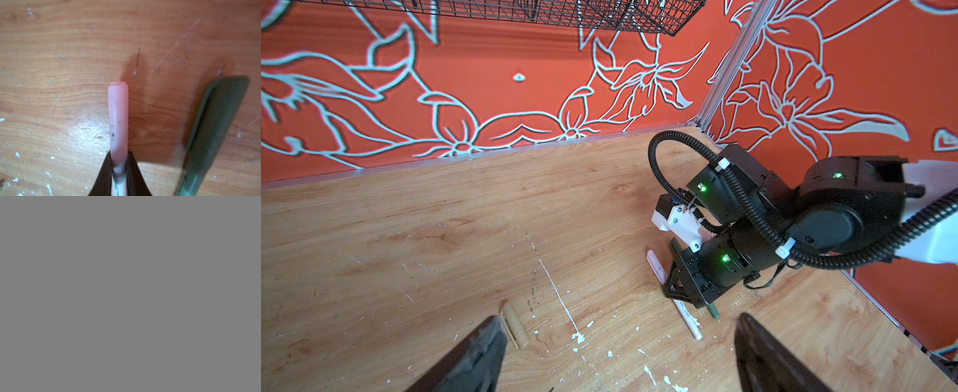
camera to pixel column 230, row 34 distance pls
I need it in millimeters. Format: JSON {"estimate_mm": 66}
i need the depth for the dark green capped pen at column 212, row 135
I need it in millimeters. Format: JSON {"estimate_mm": 74}
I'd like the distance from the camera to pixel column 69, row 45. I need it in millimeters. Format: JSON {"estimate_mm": 77}
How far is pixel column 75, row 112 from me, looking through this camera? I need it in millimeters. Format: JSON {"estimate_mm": 92}
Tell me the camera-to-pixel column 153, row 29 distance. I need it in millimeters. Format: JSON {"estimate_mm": 69}
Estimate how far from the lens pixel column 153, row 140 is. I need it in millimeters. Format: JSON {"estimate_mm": 91}
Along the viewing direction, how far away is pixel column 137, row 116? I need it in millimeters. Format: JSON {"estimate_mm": 87}
